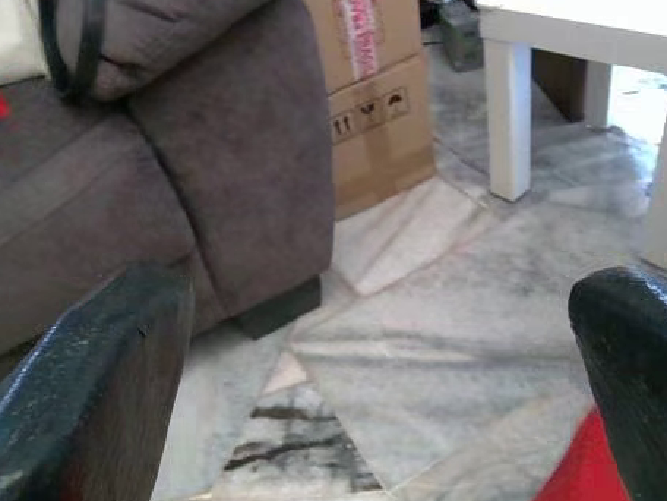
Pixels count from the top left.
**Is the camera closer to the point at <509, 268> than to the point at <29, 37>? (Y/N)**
N

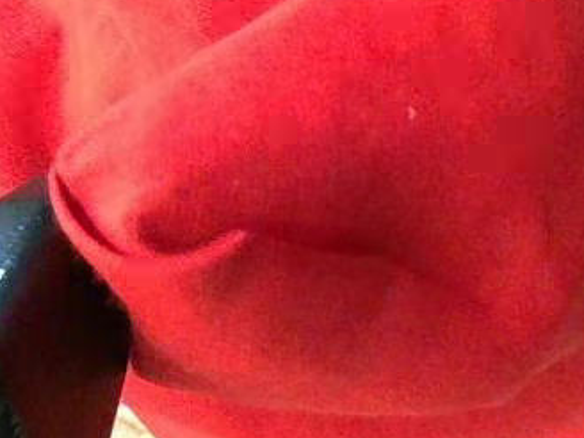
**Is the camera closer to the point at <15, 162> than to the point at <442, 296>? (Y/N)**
N

